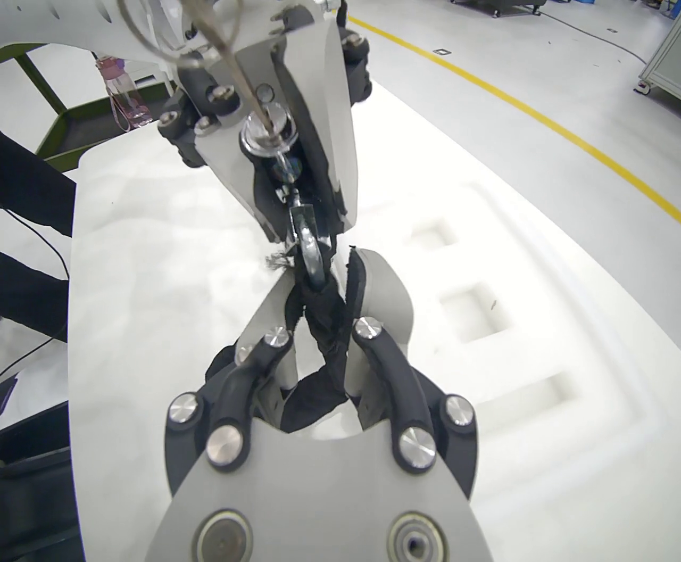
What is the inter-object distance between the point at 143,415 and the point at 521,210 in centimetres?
49.4

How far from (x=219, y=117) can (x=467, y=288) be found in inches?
9.67

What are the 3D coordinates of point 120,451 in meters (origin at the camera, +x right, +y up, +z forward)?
(-0.204, -0.172, 0.227)

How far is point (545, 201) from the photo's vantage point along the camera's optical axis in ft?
3.745

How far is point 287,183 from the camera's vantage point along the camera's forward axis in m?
0.092

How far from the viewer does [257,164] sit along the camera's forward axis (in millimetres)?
86

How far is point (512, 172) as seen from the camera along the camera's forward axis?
1.250m

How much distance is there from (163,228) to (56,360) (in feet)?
3.911

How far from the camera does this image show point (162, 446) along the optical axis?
0.228 m

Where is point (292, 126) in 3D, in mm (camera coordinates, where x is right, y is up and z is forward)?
(-13, 47, 80)

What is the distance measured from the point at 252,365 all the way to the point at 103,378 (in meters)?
0.297

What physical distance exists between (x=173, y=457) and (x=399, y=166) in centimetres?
39.2

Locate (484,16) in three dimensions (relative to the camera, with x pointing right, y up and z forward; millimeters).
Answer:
(1606, 2692, 2406)

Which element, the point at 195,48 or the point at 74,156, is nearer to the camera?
the point at 195,48

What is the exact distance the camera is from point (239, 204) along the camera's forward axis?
36.1 cm

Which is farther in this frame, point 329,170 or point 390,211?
point 390,211

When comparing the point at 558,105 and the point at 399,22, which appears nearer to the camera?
the point at 558,105

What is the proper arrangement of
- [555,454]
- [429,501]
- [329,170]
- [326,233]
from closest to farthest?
[429,501] → [329,170] → [326,233] → [555,454]

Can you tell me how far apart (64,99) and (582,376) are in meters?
3.148

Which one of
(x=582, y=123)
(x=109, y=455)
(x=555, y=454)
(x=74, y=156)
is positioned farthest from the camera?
(x=582, y=123)

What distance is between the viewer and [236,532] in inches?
1.88

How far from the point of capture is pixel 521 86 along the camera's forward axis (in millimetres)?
1670

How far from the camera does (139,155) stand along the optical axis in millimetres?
434
